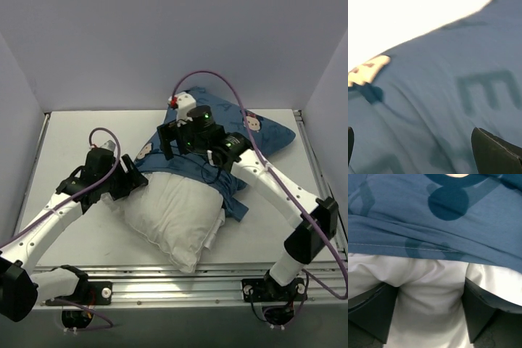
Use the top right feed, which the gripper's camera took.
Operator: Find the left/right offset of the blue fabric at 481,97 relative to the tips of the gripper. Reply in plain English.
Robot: The lateral shift required before the jaws line up with the blue fabric at 481,97 is 7.0cm right.
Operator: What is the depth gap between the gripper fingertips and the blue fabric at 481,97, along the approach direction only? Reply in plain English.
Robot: The gripper's remaining advance to be level with the blue fabric at 481,97 is 5.0cm.
